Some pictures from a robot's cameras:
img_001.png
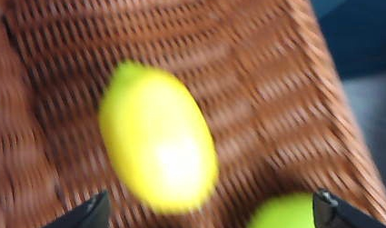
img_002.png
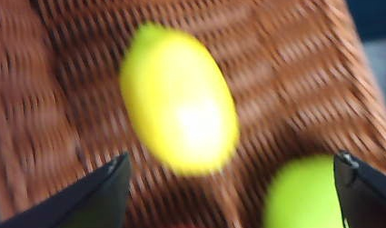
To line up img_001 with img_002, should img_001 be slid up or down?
up
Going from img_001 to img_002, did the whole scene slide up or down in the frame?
up
